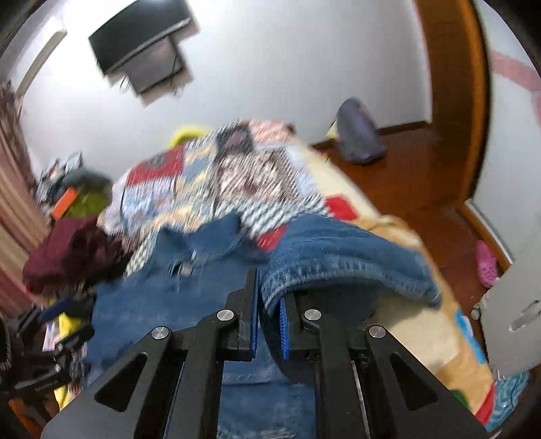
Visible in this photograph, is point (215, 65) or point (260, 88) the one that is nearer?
point (215, 65)

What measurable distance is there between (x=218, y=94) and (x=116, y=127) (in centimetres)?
86.6

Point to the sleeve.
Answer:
[338, 257]

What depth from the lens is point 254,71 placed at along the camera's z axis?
1120mm

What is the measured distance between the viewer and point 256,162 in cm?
59.4

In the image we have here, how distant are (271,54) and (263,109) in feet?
1.38

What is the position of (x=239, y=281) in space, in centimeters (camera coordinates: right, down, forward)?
(-3.9, 9.3, 33.0)

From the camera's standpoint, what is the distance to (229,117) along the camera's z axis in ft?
4.40

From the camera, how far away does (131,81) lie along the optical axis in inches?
37.66

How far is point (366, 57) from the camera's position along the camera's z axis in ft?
3.39

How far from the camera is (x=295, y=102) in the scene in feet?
4.25

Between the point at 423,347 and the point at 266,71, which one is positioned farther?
the point at 266,71

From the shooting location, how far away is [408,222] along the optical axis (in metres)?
0.85

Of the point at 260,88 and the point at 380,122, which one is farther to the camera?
the point at 380,122

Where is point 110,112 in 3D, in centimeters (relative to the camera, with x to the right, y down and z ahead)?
(-119.7, -86.5, 112.5)

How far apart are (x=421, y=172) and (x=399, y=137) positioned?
1.719 ft

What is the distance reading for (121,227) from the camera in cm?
63.9

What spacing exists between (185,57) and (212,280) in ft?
4.68
